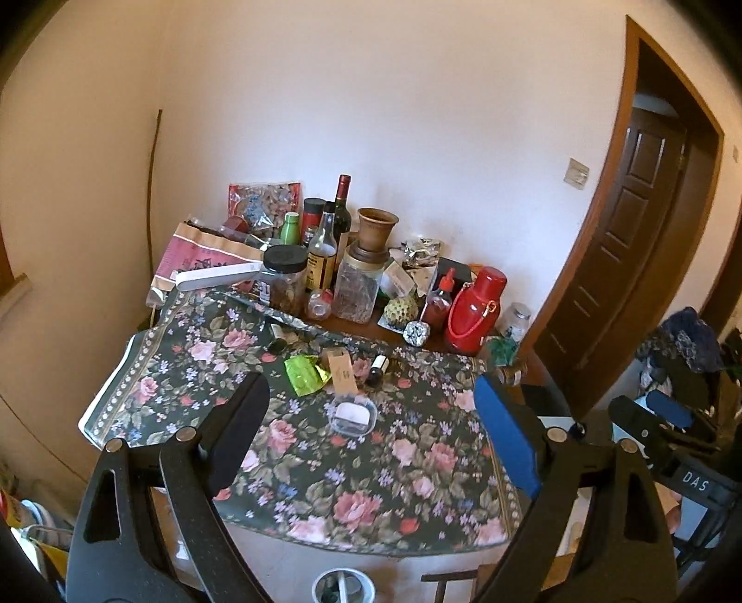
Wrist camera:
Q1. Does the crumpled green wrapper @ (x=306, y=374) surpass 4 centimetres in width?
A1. Yep.

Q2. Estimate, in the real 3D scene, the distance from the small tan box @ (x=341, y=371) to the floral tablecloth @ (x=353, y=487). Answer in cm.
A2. 20.1 centimetres.

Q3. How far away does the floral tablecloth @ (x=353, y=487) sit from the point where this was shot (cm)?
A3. 33.4 centimetres.

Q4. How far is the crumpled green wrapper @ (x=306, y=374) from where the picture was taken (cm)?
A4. 46.9 centimetres.

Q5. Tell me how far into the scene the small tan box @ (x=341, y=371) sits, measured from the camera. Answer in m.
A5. 0.477 metres.

